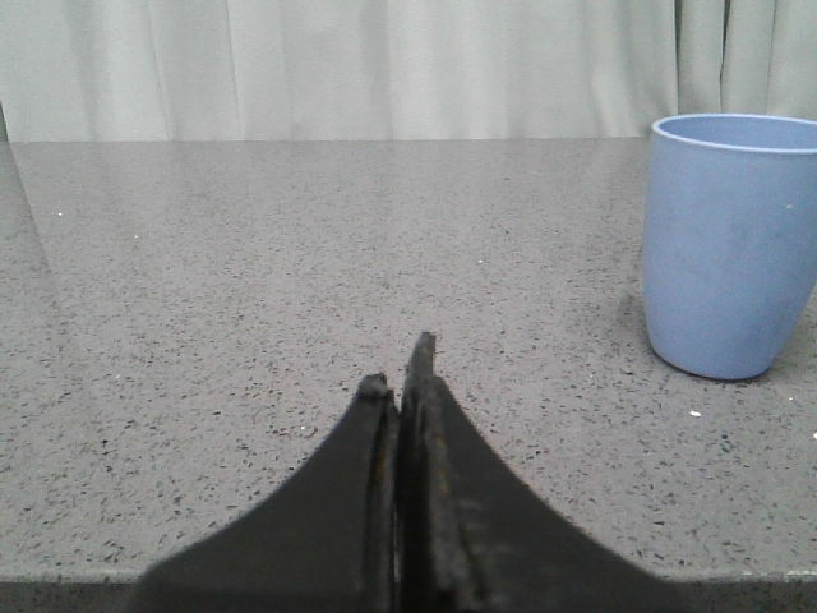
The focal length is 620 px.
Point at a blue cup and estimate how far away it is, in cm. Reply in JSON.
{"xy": [730, 222], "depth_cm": 24.2}
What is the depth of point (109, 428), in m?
0.256
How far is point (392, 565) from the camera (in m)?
0.086
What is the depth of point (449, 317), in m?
0.339
